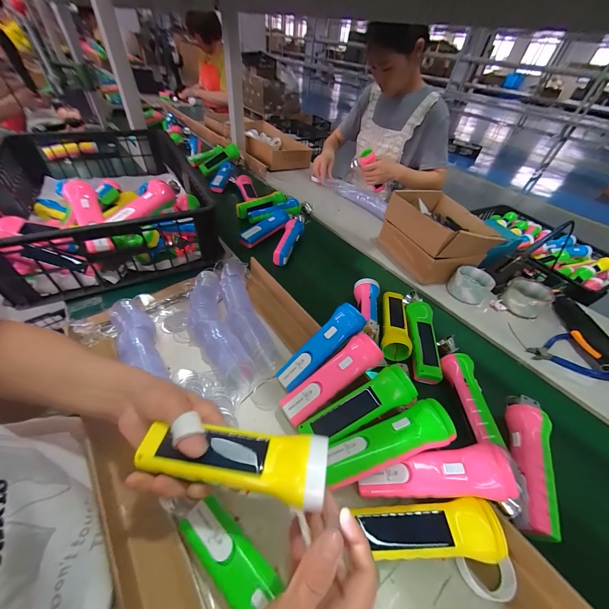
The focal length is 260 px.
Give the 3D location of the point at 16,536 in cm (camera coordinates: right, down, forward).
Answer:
(-20.6, 16.6, 18.5)

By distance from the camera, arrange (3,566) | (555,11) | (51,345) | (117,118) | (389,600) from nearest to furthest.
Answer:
(3,566) → (389,600) → (51,345) → (555,11) → (117,118)

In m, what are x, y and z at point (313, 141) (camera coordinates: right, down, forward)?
(0.074, -1.316, 2.092)

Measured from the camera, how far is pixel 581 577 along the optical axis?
0.907 ft

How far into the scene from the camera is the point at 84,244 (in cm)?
46.3

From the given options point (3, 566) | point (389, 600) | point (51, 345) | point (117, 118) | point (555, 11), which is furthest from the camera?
point (117, 118)

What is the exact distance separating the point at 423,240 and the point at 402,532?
538mm

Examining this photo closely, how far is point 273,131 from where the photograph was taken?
51.13 inches

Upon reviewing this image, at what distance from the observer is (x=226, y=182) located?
0.912 m

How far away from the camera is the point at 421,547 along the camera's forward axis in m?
0.257

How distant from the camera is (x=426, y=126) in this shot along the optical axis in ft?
3.016

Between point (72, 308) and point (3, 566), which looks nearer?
point (3, 566)

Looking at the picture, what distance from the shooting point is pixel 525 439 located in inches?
13.99

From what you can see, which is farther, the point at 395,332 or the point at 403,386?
the point at 395,332

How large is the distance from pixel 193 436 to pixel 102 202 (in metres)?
0.581

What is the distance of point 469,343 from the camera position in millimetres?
547

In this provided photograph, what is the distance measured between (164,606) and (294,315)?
37.1cm

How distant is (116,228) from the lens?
456mm

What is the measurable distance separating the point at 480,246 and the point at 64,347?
77.3 cm

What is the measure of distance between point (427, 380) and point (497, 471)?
174mm

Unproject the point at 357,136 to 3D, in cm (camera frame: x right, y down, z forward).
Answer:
(22.7, -71.8, 110.5)

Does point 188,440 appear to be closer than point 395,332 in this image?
Yes

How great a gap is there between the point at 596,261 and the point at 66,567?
5.555 ft
